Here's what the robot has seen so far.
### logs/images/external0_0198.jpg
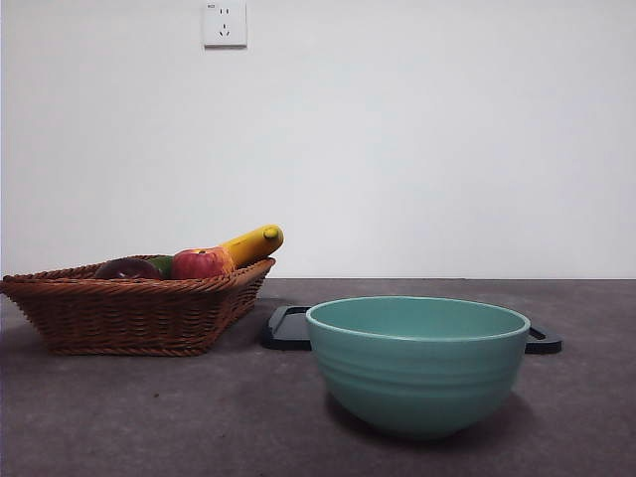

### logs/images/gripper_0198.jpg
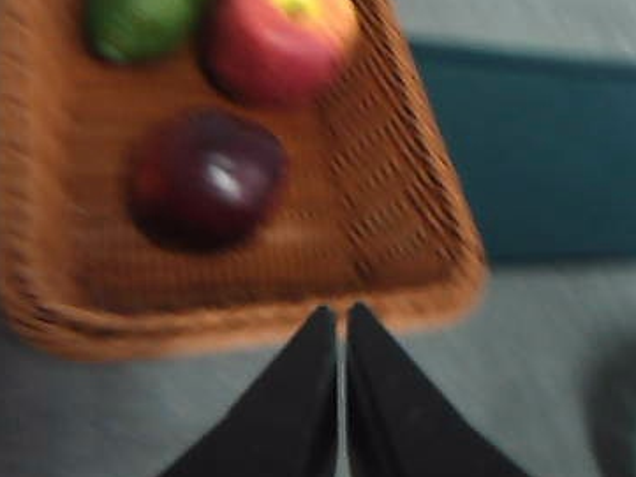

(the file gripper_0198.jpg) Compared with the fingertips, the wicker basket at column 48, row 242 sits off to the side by 4.4 inches left.
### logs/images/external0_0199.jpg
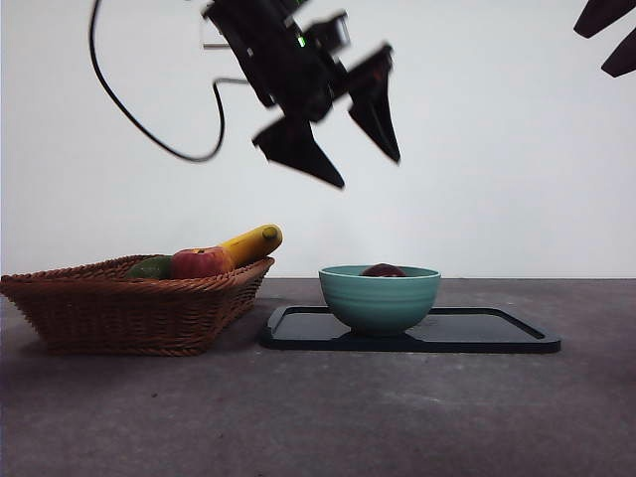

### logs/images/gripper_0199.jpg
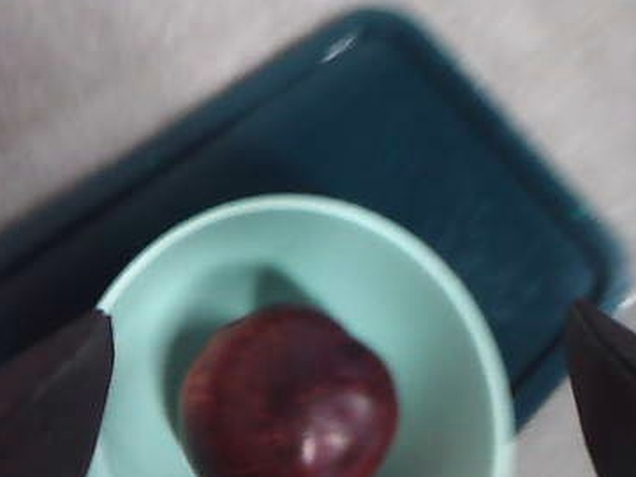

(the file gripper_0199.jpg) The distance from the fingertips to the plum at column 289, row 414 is 4.2 inches.
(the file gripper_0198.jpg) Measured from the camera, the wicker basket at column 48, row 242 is 11.8 inches away.
